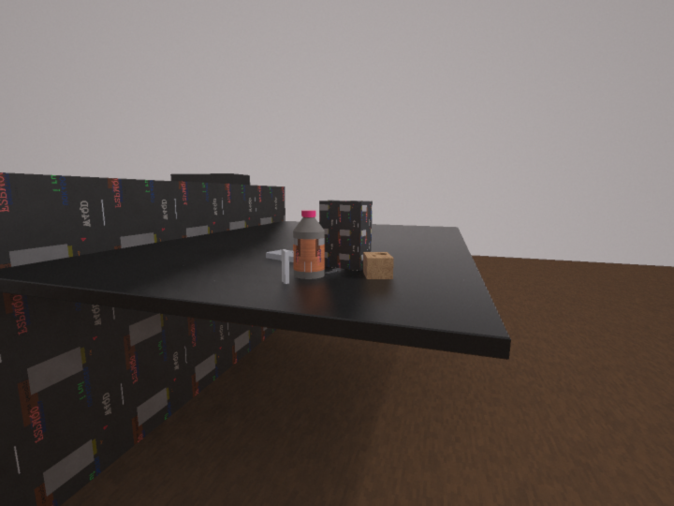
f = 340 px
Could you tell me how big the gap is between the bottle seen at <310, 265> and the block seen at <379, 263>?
3.5 inches
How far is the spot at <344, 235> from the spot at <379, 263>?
4.9 inches
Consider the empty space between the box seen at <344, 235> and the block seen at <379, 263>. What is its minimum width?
0.3 inches
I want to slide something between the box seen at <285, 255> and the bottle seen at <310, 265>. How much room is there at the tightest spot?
1.4 inches
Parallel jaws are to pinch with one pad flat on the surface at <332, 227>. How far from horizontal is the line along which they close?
0 deg
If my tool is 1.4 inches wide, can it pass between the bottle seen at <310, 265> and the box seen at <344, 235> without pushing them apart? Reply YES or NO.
YES
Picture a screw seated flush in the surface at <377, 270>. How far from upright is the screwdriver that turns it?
90 deg
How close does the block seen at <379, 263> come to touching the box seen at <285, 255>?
6.4 inches
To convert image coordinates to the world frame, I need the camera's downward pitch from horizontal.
10 deg
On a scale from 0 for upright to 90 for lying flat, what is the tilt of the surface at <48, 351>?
0 deg
